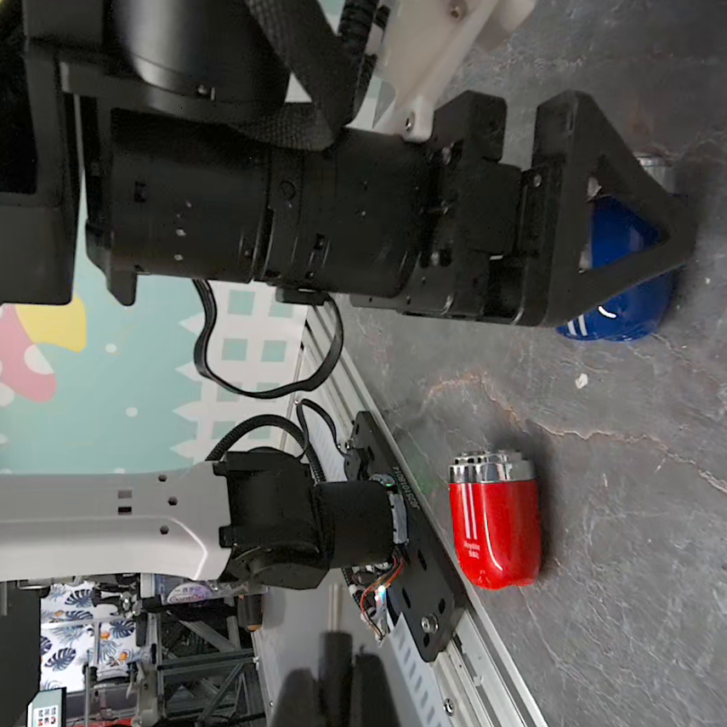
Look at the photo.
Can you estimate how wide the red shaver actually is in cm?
~4.5 centimeters
